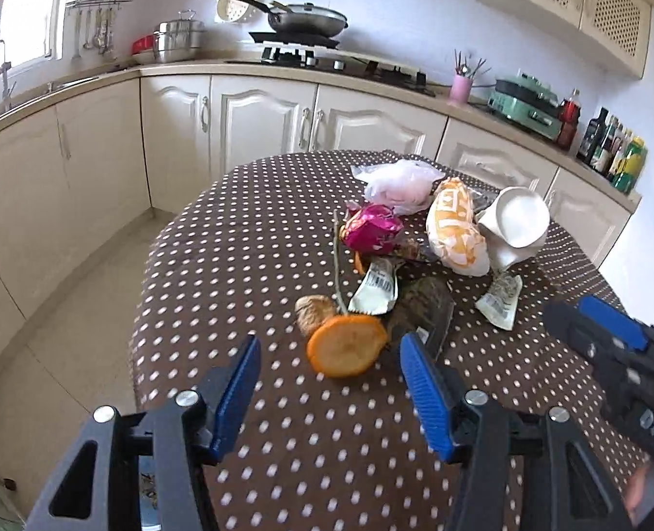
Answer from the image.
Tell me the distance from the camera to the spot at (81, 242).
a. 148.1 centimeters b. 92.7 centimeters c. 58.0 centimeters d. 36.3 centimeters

b.

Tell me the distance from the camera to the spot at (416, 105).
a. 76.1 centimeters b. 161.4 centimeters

a.

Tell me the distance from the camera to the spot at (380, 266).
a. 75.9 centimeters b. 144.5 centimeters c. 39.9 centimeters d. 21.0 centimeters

d.

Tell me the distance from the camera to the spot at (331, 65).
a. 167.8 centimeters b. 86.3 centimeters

b.

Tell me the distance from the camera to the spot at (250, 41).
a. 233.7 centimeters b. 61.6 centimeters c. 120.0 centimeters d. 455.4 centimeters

c.

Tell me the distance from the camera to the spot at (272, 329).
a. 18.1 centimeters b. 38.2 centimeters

a.

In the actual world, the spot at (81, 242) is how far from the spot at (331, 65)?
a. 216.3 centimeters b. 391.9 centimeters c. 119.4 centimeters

c.

